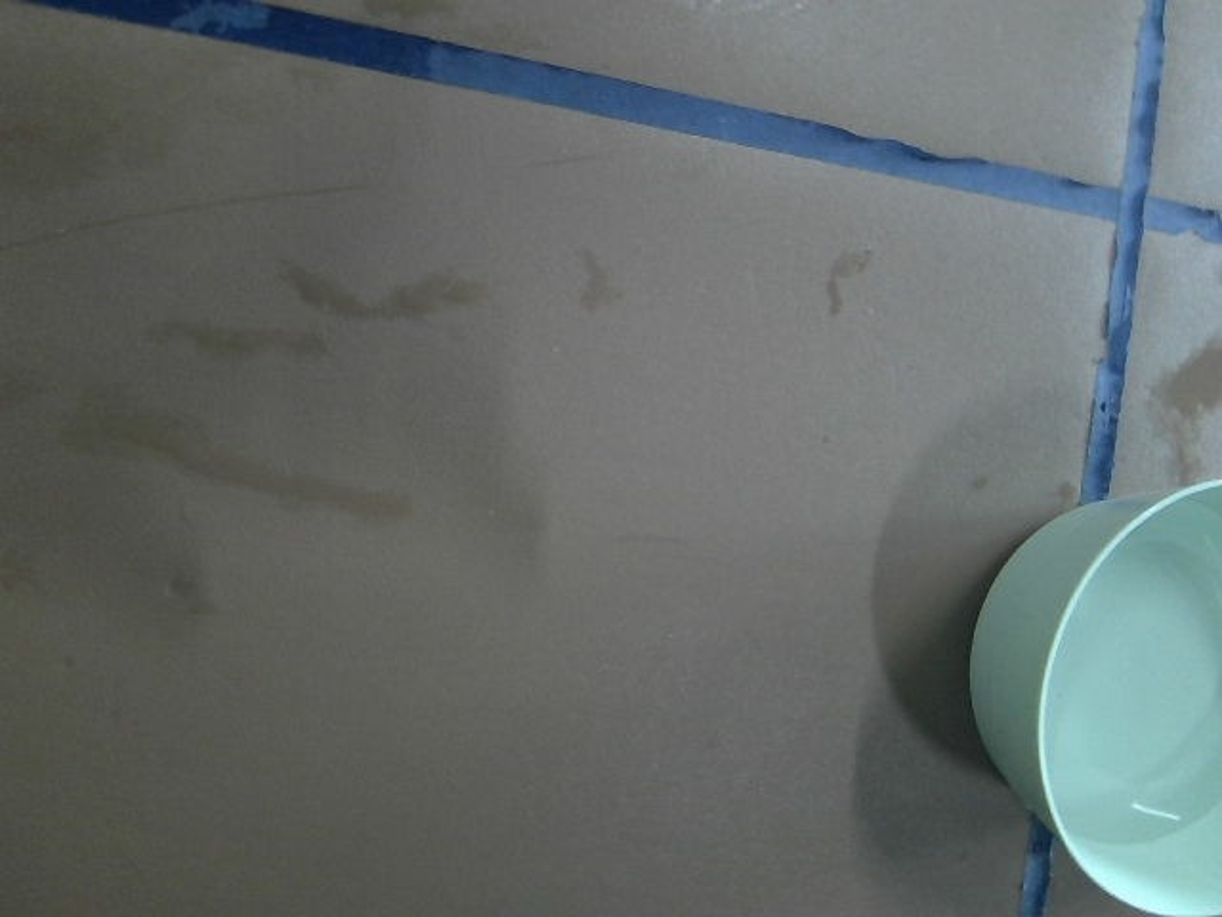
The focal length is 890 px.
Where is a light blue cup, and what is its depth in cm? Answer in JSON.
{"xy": [1096, 648], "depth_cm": 26.9}
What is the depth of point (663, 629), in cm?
24.2
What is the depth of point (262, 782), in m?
0.219
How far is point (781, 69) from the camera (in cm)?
23.8
